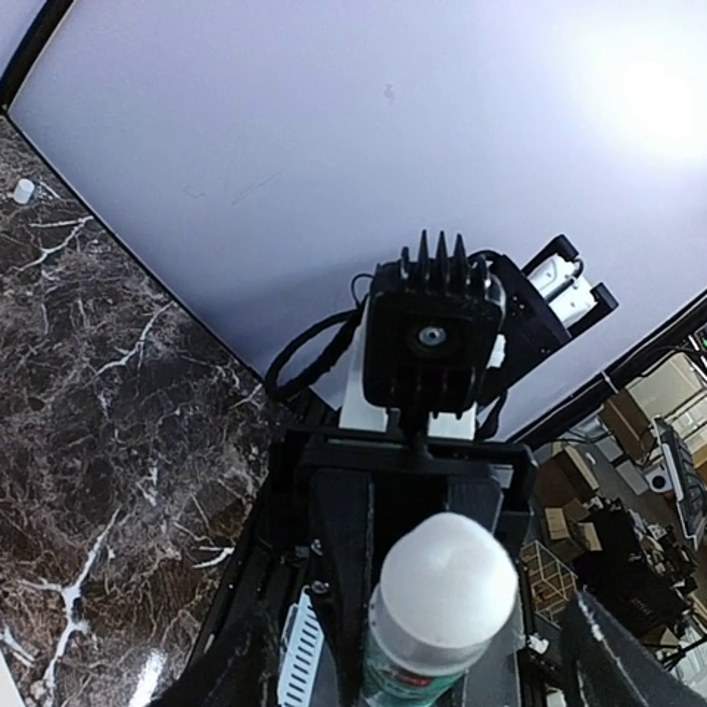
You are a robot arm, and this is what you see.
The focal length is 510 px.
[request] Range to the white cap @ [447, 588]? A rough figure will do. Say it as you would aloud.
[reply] Sixty-three millimetres
